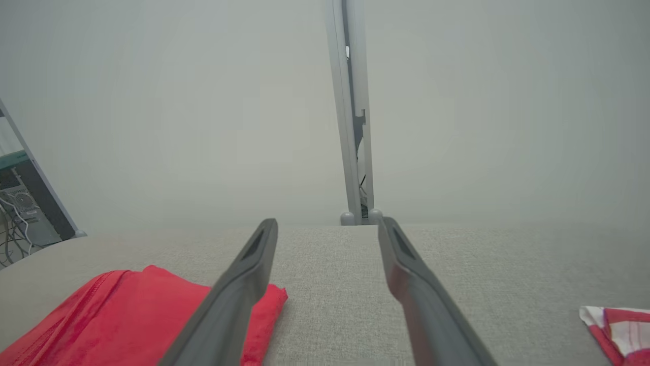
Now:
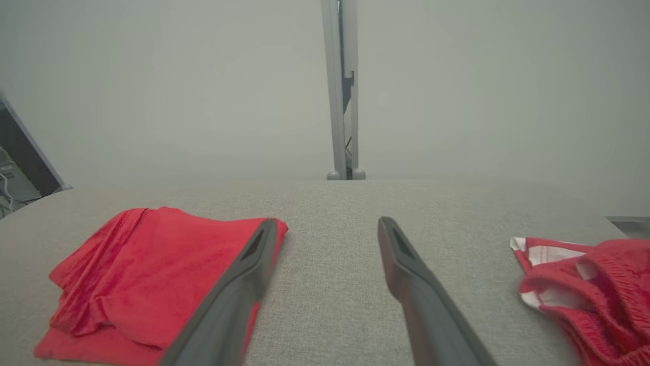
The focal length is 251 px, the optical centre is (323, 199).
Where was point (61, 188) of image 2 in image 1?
[75, 234]
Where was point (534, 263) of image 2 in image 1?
[623, 348]
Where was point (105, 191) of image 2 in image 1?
[104, 241]
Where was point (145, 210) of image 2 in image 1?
[125, 273]
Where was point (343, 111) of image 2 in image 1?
[355, 149]
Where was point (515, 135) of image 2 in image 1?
[549, 166]
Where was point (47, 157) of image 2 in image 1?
[64, 203]
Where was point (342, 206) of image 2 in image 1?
[355, 261]
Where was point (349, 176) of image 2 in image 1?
[365, 216]
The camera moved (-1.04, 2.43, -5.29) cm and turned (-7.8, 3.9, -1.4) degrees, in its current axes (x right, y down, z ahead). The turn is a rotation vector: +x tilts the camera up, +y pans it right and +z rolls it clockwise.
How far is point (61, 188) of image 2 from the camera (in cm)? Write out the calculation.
In image 1: (75, 234)
Lens distortion: too large to triangulate
Depth ~ 89.5 cm
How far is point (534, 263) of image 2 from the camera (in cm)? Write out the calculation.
In image 1: (623, 348)
Lens distortion: too large to triangulate
Depth ~ 24.8 cm
